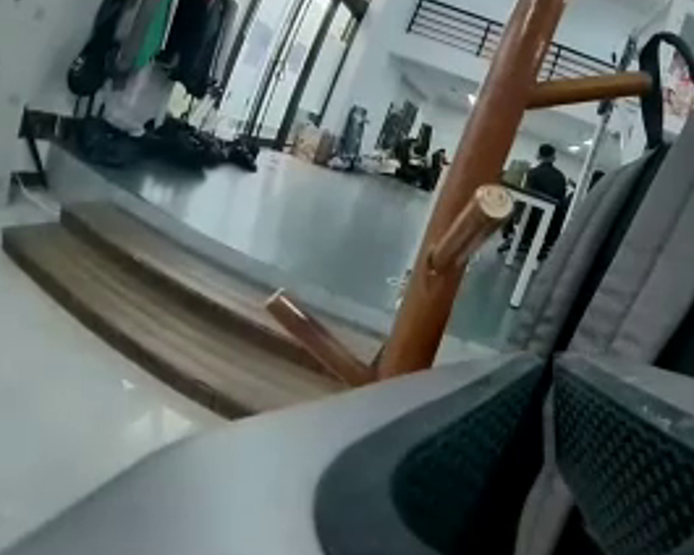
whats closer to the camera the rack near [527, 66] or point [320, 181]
The rack near [527, 66]
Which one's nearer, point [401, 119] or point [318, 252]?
Point [318, 252]
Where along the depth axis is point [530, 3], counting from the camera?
About 0.6 ft
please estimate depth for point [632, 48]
About 3.8 ft
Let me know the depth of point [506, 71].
About 0.6 ft
